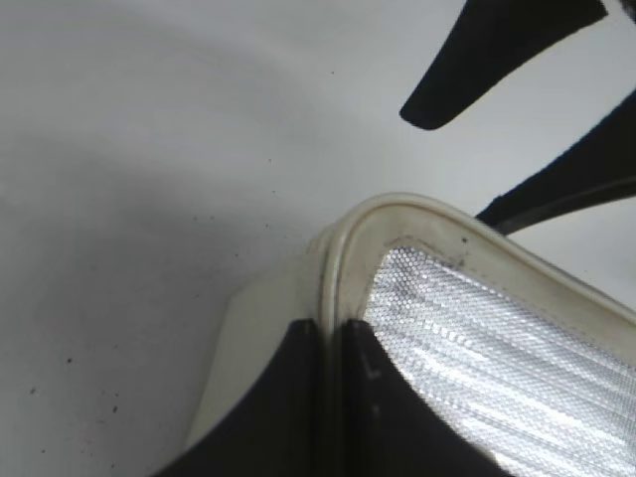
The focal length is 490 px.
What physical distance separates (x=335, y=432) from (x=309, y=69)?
262mm

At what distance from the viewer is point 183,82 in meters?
0.292

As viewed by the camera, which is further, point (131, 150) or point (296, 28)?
point (296, 28)

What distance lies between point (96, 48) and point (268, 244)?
15.1cm

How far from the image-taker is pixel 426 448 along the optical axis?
6.9 cm

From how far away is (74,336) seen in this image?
0.238 metres

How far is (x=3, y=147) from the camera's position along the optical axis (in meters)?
0.255

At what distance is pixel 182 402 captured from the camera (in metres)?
0.243

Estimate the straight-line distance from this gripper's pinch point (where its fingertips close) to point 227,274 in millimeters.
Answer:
156

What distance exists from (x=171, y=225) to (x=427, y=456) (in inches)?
8.77

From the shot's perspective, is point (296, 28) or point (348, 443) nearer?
point (348, 443)

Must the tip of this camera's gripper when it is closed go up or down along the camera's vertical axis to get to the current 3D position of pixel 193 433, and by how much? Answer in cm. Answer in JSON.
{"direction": "down", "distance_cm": 6.5}

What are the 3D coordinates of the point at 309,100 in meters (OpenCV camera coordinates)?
(-0.005, -0.078, 0.312)

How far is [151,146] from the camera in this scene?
276 millimetres

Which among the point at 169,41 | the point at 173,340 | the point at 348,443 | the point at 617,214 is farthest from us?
the point at 617,214

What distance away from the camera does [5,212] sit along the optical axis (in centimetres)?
24.6

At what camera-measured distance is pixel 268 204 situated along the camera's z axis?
0.285m

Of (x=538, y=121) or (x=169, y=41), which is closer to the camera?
(x=169, y=41)

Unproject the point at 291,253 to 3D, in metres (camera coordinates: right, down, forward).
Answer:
(-0.015, 0.018, 0.281)

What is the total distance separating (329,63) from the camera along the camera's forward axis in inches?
12.79

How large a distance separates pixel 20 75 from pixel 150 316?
150 millimetres

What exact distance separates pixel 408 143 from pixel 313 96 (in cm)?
7.0

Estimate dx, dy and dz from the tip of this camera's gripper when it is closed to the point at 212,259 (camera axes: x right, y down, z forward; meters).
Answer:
(-0.060, -0.015, 0.147)

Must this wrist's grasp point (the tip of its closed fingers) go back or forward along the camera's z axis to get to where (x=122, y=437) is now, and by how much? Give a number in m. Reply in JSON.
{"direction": "forward", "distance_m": 0.112}

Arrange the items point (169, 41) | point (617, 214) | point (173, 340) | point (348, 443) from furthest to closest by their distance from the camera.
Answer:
point (617, 214) → point (169, 41) → point (173, 340) → point (348, 443)

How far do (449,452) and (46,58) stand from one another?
0.966 feet

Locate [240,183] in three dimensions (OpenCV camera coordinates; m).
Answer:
(-0.045, -0.023, 0.284)
